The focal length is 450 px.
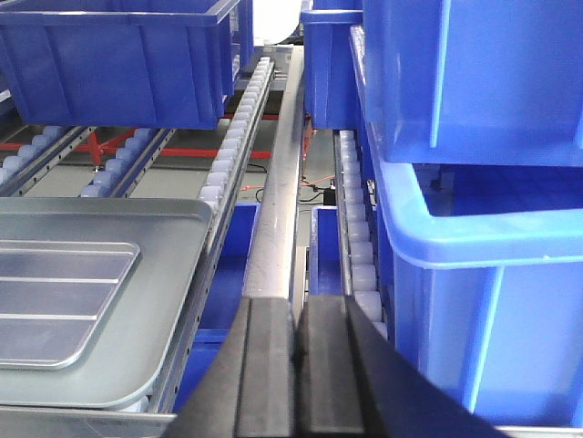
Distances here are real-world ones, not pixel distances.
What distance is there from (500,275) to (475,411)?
12.1 cm

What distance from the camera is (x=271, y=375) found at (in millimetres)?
83

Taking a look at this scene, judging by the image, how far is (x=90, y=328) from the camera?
0.340 meters

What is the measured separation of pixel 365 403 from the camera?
7.5cm

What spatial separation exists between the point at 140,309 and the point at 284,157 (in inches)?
10.79

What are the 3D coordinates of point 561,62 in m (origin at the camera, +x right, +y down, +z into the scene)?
(0.135, -0.070, 0.225)

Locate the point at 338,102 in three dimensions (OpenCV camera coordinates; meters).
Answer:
(0.071, -0.152, 0.676)

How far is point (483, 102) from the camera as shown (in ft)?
0.769

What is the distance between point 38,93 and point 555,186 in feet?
2.439

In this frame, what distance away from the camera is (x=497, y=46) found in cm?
22.4

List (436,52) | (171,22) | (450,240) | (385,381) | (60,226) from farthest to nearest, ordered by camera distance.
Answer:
(171,22)
(60,226)
(436,52)
(450,240)
(385,381)

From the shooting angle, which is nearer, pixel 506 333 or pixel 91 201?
pixel 506 333

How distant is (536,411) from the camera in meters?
0.260

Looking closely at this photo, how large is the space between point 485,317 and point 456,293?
0.070ft

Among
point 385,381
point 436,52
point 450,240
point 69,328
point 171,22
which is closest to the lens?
point 385,381

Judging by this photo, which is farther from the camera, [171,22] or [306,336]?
[171,22]

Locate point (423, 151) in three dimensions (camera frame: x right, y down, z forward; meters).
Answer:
(0.072, -0.029, 0.246)

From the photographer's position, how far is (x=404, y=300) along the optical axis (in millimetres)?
249

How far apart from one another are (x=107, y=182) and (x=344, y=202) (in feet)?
0.998

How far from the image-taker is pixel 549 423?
10.50 inches

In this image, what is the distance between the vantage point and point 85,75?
669mm

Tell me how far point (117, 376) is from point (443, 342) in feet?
0.719

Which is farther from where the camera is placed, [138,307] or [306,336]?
[138,307]
